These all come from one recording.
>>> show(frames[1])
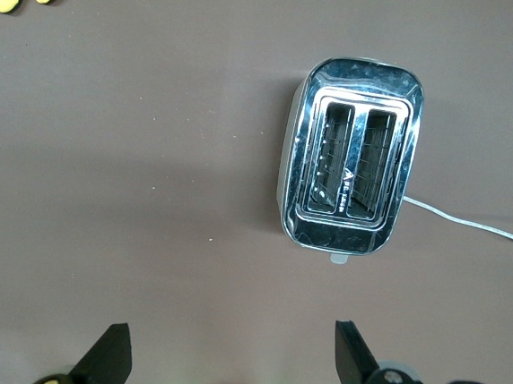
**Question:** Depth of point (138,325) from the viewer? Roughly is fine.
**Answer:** About 679 mm.

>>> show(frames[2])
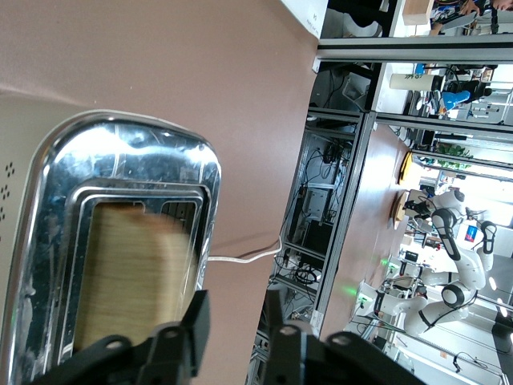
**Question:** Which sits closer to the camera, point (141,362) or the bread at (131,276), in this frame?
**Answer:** Point (141,362).

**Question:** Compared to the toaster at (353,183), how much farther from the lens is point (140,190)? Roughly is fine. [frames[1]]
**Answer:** About 189 mm.

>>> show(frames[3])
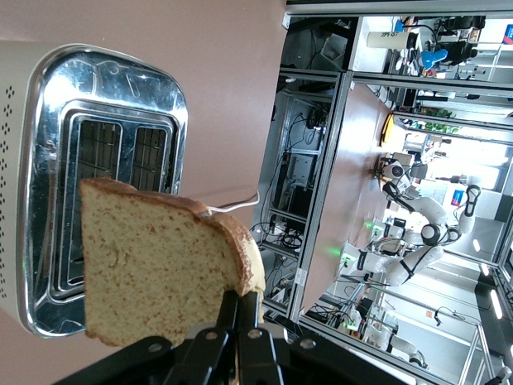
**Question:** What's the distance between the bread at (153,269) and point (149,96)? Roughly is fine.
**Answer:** About 172 mm.

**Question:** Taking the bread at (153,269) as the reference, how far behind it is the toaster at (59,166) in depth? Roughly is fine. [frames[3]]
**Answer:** About 61 mm.

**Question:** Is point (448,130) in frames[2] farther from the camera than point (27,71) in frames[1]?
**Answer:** Yep.

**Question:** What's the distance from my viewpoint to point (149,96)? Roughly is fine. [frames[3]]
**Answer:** About 285 mm.

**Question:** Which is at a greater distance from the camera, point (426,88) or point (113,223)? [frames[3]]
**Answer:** Point (426,88).

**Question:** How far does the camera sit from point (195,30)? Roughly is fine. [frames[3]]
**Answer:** About 543 mm.

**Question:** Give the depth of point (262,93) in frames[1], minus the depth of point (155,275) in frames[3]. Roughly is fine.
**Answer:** 421 mm.

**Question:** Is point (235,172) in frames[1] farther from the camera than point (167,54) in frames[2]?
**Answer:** Yep.

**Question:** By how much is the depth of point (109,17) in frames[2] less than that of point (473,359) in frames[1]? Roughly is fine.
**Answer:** 352 mm.

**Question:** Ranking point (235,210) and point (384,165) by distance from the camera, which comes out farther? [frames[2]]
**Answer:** Point (384,165).

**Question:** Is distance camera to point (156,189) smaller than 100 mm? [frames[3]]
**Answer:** Nope.

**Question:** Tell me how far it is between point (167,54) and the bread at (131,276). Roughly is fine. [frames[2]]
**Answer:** About 311 mm.

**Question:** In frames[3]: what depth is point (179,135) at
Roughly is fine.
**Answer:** About 332 mm.

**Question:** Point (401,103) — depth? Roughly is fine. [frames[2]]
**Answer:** About 1623 mm.

